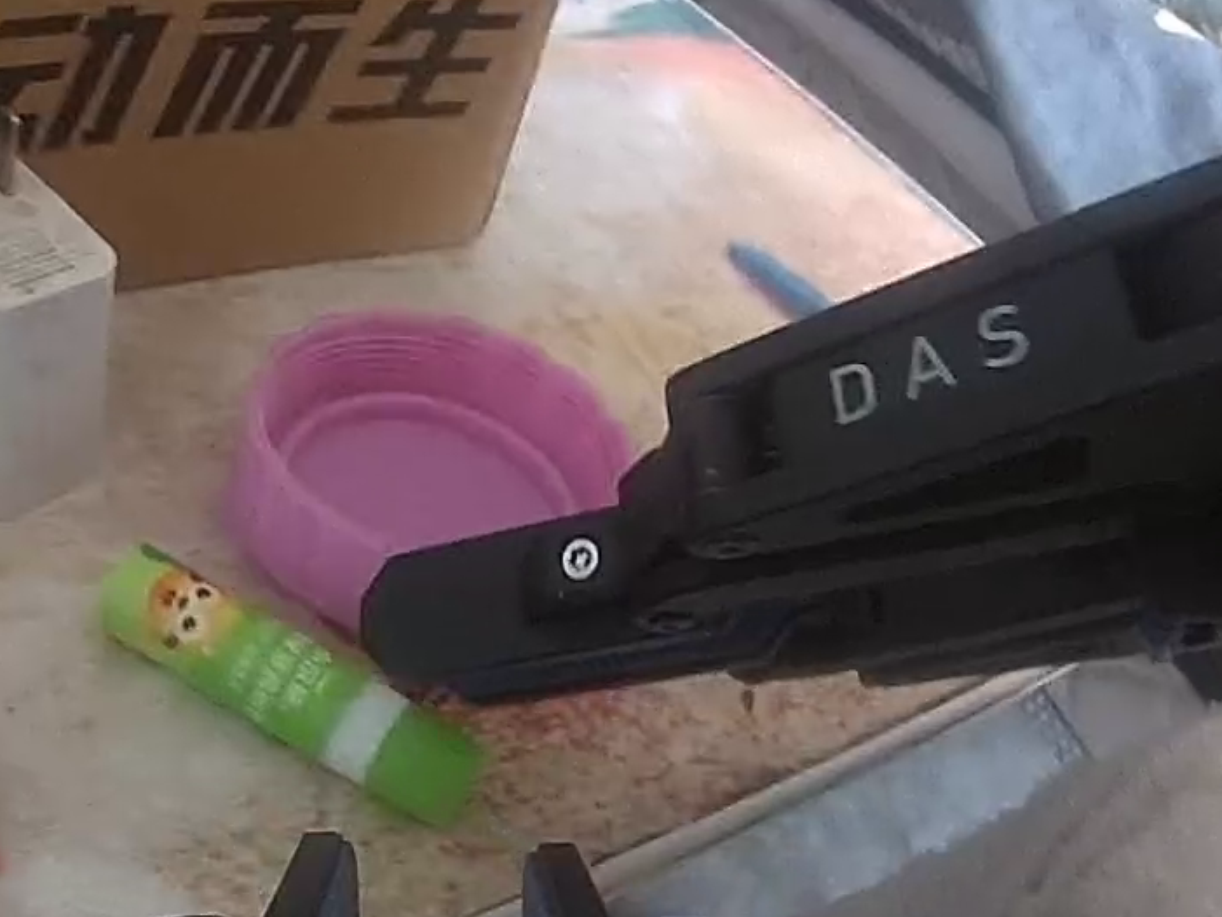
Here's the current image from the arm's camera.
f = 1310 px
Locate the pink lid with one point. column 422, row 447
How wide do my fingers need to spread to hold the green glue stick? Roughly 17 millimetres.
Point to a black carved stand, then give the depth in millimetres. I can't spot any black carved stand.
